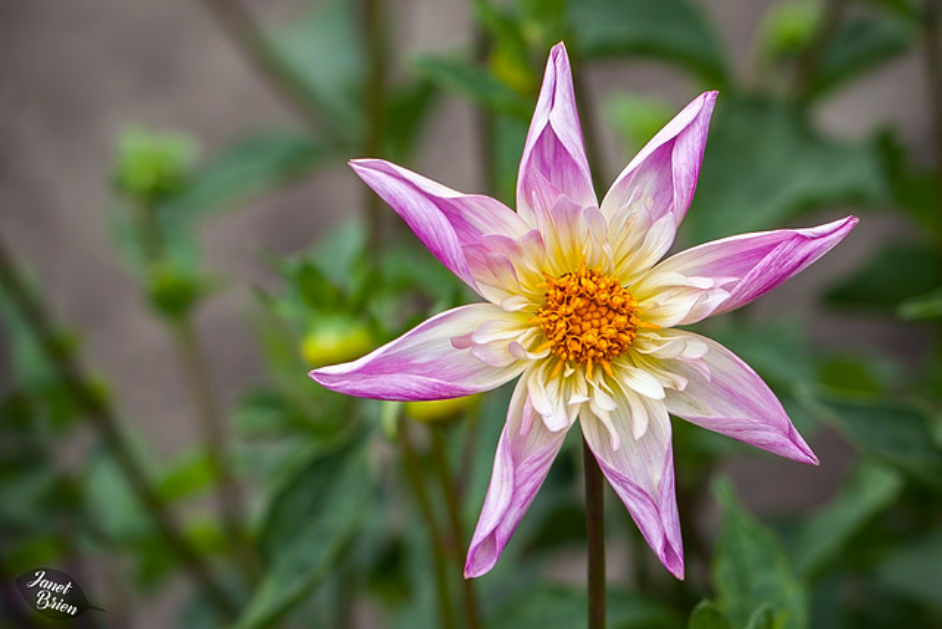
1. Find the depth of the flower disc florets at x=588, y=317. Answer in cm. A rough figure will do. Leave out the unit.
30
2. What is the true 3D distance from the flower disc florets at x=588, y=317 to the blurred leaf stem at x=203, y=402 in cm? A rough figure will do. Leave out the unit.
27
3. So how far away from us is the dahlia flower at x=585, y=318 in this picture in cm? A rough figure will do. Leave out the unit.
30
4. Could you estimate how far the pink and white petal at x=424, y=363 is from the camera in cm? A rough figure will do. Leave out the unit.
29
